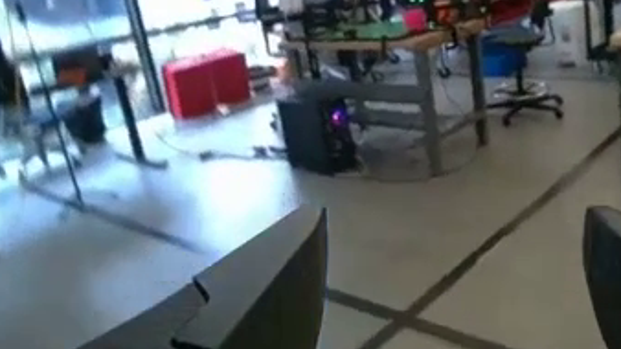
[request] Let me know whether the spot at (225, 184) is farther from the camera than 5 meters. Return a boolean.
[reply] false
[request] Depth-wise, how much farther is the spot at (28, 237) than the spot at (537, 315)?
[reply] approx. 1.25 meters
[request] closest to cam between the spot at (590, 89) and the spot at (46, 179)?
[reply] the spot at (46, 179)
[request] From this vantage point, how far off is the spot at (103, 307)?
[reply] approx. 2.63 meters
